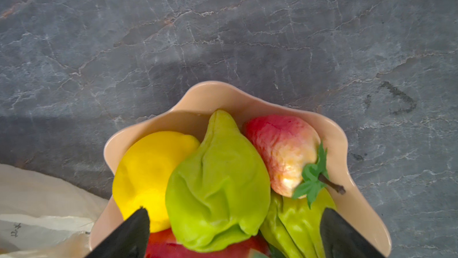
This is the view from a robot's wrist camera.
Question: distance from camera to the table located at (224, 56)? Round it.
Answer: 8 inches

Question: In this image, is the wrinkled green fruit narrower than 4.9 inches? Yes or no?
Answer: yes

Question: how far away is the wrinkled green fruit from the camera in this shot
Round it.
Answer: 4 inches

Question: In this picture, how far from the camera is the peach wavy-edged plate? Round it.
Answer: 6 inches

